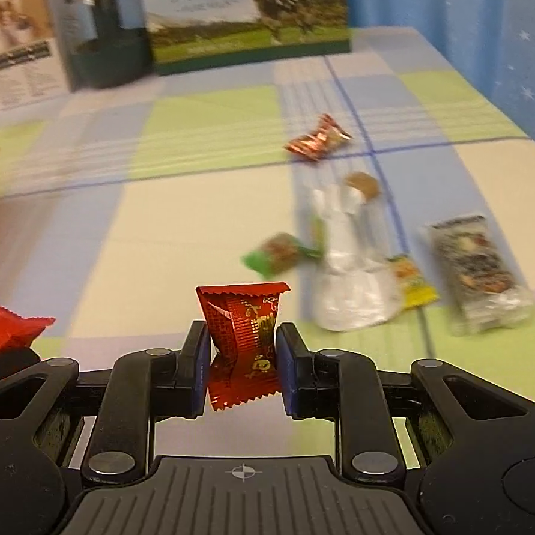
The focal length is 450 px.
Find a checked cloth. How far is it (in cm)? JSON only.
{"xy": [184, 243], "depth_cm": 32.6}
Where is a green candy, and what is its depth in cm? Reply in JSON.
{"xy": [274, 255], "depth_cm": 28.6}
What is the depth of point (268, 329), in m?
0.140
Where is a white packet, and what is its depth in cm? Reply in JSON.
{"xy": [349, 273], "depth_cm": 26.1}
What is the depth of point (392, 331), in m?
0.240
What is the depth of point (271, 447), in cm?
19.9
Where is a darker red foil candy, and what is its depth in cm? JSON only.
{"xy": [244, 351], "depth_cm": 13.7}
